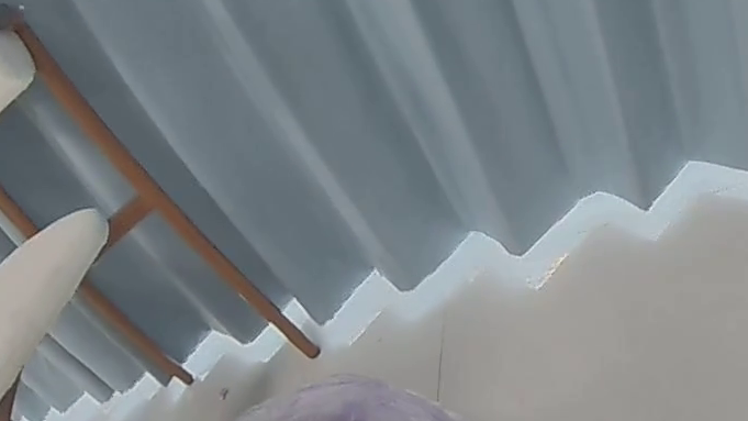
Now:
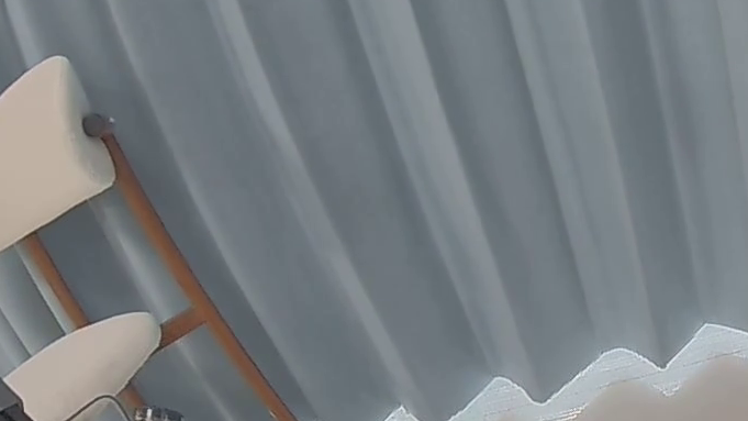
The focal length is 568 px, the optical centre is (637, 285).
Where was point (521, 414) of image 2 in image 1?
[499, 269]
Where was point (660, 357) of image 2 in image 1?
[643, 200]
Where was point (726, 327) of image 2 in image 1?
[712, 164]
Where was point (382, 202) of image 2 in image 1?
[328, 53]
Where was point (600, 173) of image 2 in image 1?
out of view
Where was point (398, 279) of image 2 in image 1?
[354, 136]
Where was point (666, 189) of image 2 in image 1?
[641, 15]
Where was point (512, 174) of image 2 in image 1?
[468, 7]
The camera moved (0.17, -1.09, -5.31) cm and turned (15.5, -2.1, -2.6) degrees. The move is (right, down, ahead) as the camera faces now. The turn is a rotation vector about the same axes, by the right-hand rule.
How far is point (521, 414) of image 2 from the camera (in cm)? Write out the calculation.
In image 1: (499, 269)
Lens distortion: small
Corrected for the turn = (499, 269) rotated by (-15.5, 2.1, 2.6) degrees = (515, 419)
Shift in x = 515 − 521 = -6 px, too small to triangulate
Depth by eye ≈ 99.2 cm
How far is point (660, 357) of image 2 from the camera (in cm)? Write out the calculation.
In image 1: (643, 200)
Lens distortion: small
Corrected for the turn = (643, 200) rotated by (-15.5, 2.1, 2.6) degrees = (664, 355)
Shift in x = 664 − 660 = 4 px, too small to triangulate
Depth by eye ≈ 94.6 cm
